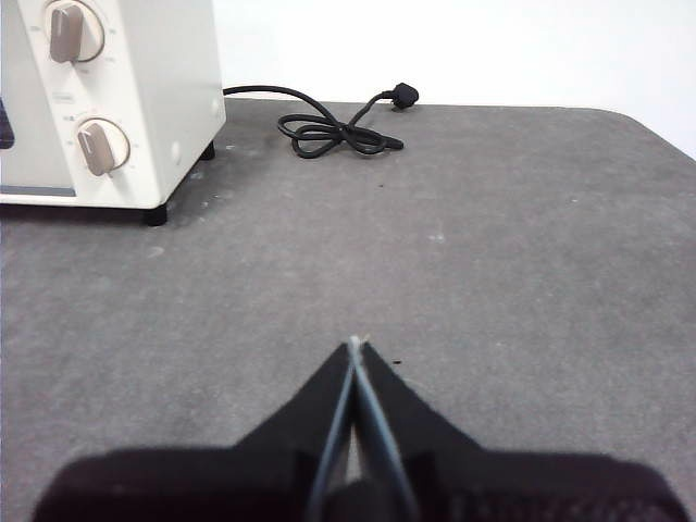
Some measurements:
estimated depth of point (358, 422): 0.112 m
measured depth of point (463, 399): 0.268 m
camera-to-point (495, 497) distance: 0.052 m
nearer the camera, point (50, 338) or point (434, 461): point (434, 461)
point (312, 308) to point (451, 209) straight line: 0.189 m
